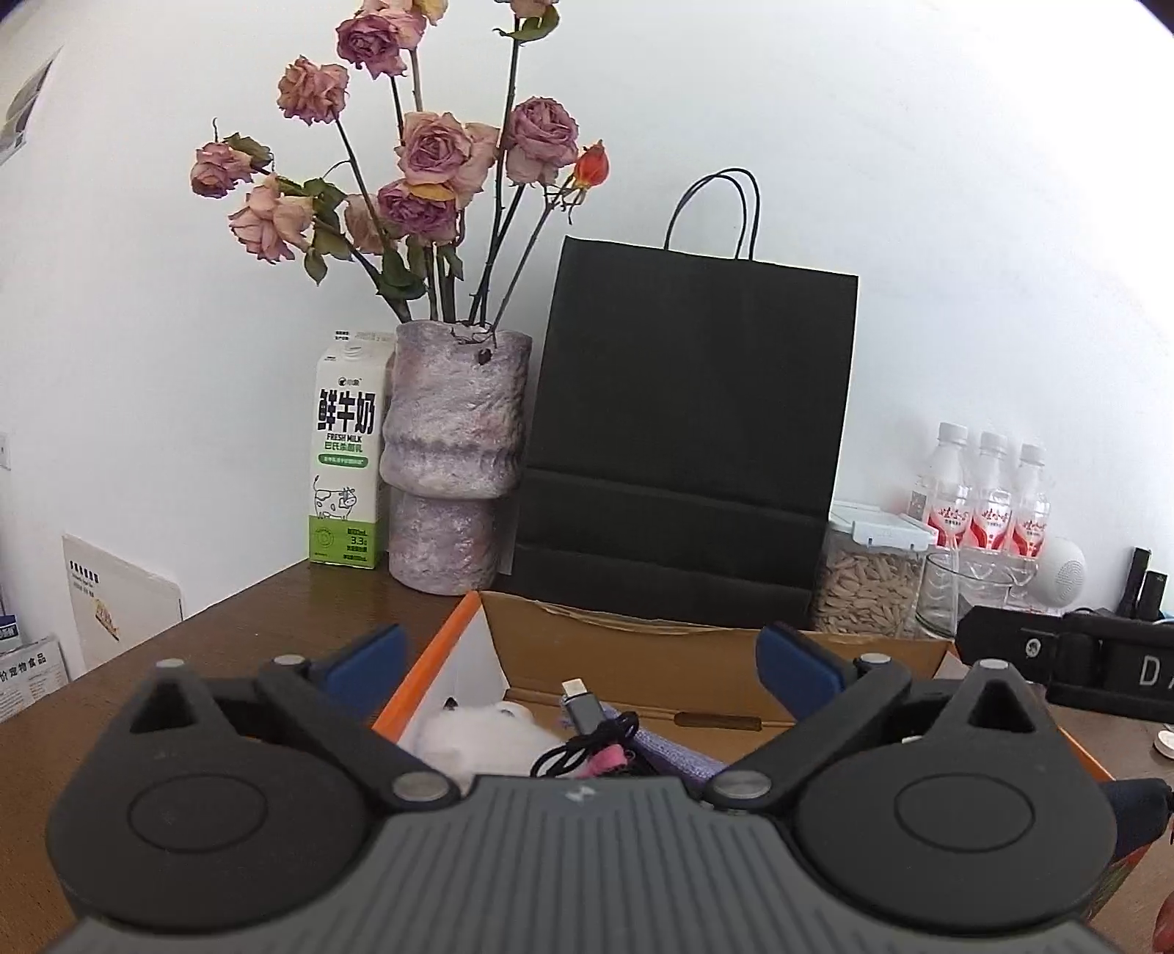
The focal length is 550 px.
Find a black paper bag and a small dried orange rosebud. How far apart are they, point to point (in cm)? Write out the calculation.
Black paper bag: at (682, 452), depth ≈ 43.7 cm
Small dried orange rosebud: at (593, 166), depth ≈ 31.4 cm
Gap in the image plane ≈ 19.5 cm
Depth gap = 43.7 - 31.4 = 12.3 cm
Total distance = √(gap in the image plane² + depth gap²) = √(19.5² + 12.3²) = 23.1 cm
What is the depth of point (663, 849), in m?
0.048
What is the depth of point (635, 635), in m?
0.321
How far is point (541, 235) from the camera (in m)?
0.522
